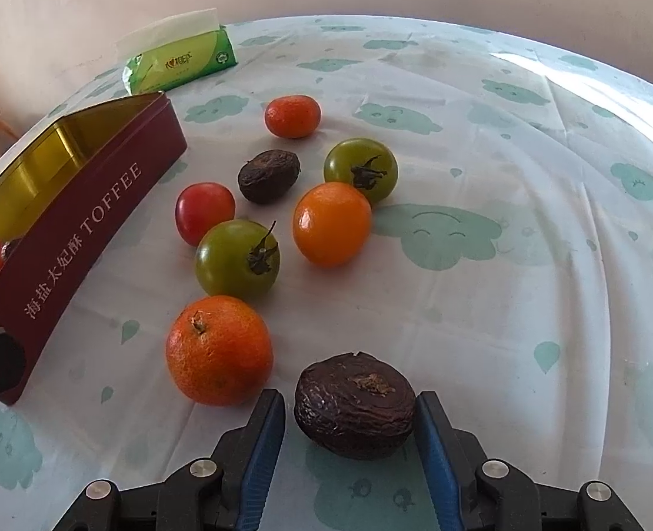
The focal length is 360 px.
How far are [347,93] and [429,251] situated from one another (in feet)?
0.62

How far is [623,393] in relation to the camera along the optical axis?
107 mm

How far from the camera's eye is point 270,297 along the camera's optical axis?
0.528ft

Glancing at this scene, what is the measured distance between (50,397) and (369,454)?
164 millimetres

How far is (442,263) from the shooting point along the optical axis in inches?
6.35

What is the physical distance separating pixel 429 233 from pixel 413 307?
0.147 feet

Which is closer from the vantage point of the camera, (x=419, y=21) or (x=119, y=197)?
(x=119, y=197)

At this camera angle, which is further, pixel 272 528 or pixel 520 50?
pixel 520 50

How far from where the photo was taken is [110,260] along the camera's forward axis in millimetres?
195

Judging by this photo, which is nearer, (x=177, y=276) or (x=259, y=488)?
(x=259, y=488)

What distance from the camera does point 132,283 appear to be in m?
0.18

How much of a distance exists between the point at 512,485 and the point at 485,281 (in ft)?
0.34

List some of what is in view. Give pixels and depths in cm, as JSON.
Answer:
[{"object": "dark wrinkled passion fruit", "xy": [355, 413], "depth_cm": 9.8}, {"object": "orange", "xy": [219, 349], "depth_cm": 11.3}]

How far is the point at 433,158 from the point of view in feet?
0.70

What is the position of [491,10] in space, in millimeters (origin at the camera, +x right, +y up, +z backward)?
(323, 539, -553)

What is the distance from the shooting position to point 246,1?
2.412 ft

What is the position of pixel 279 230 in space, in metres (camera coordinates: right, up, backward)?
(-0.024, 0.018, -0.187)

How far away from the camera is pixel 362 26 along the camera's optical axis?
45.0 centimetres
